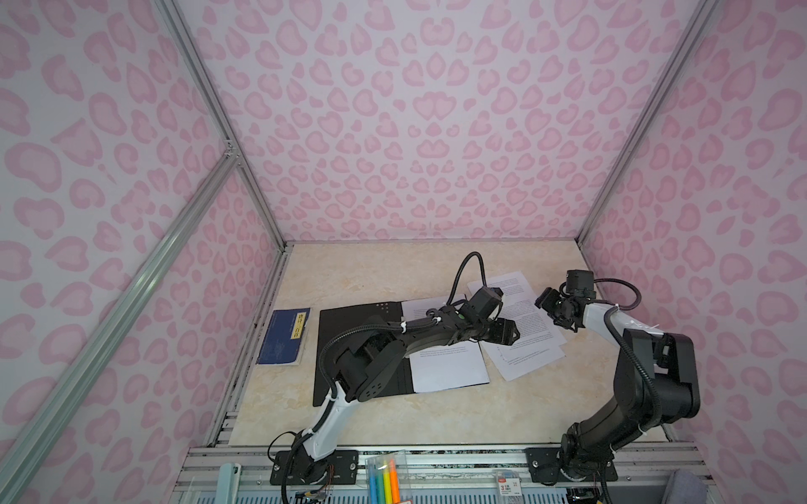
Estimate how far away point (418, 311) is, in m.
1.027
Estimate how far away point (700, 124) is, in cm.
75.8
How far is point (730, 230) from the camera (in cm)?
69.0
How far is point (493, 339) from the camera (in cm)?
81.2
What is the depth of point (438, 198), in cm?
112.0
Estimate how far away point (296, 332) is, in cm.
97.0
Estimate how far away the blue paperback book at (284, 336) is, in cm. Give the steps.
True span ≈ 17.6 cm
Edges: (275, 363), (294, 308)
Span in the image = √((294 − 275)² + (363 − 308)²) = 58 px
Focal length ≈ 310 px
Depth = focal length × true span / span in the image = 310 × 17.6 / 58 = 94.1 cm
